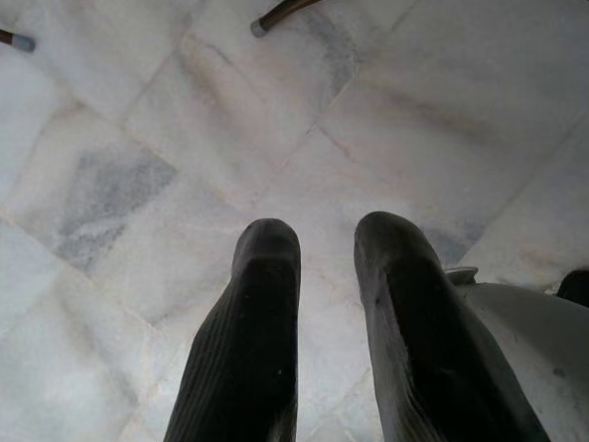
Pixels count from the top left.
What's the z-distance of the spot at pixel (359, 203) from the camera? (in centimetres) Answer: 63.6 centimetres
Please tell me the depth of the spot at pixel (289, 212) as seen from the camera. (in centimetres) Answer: 65.1 centimetres
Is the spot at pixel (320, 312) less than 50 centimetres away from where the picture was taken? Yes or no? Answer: No
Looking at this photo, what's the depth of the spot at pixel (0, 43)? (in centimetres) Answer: 71.6 centimetres
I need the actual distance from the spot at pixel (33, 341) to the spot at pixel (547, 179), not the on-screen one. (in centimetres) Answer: 88.7 centimetres
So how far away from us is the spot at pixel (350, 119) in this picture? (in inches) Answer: 25.1 inches
